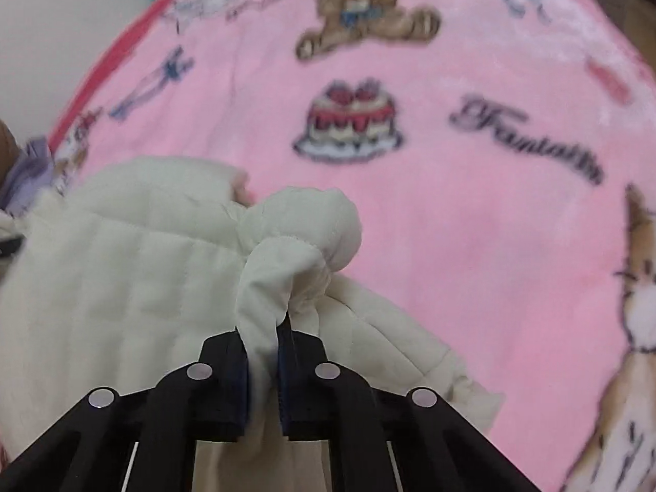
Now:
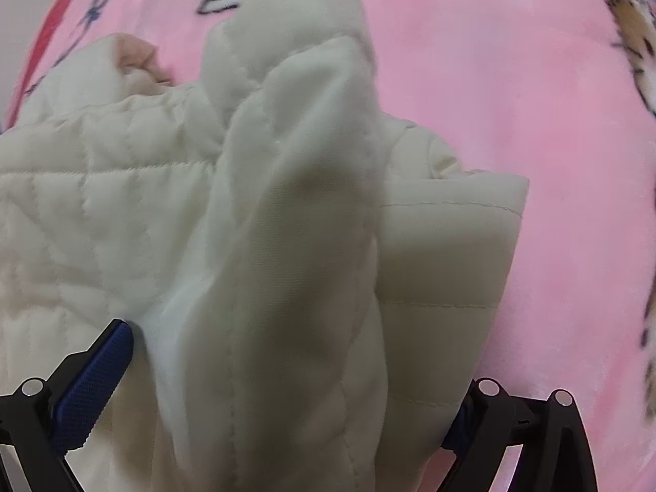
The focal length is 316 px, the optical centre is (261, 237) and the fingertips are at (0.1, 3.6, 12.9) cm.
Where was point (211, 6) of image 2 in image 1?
[308, 147]
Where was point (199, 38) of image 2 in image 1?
[287, 176]
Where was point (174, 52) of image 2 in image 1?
[259, 178]
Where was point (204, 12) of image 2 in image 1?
[300, 149]
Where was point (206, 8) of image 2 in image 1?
[303, 146]
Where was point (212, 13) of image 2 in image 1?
[307, 155]
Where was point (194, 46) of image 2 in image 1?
[281, 181]
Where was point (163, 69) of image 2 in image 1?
[247, 192]
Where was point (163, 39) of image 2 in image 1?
[250, 156]
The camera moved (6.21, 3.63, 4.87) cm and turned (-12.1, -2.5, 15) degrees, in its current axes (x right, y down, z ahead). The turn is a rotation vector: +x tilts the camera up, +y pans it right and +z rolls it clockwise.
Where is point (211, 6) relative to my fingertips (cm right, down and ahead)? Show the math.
Same point in image 1: (308, 147)
Lens distortion: too large to triangulate
Estimated depth ≈ 19.5 cm
Right of the camera ≈ -3.9 cm
Down from the camera ≈ -17.9 cm
Offset = (right, down, depth) − fingertips = (-3.9, -17.9, 19.5) − (0.1, 3.6, 12.9) = (-4.0, -21.5, 6.6) cm
Would the fingertips close on that exact spot? no
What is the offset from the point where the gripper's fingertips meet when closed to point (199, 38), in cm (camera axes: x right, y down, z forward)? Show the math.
Same point in image 1: (287, 176)
Lens distortion: too large to triangulate
Estimated depth ≈ 19.5 cm
Right of the camera ≈ -4.5 cm
Down from the camera ≈ -14.5 cm
Offset = (right, down, depth) − fingertips = (-4.5, -14.5, 19.5) − (0.1, 3.6, 12.9) = (-4.6, -18.1, 6.6) cm
Would the fingertips close on that exact spot? no
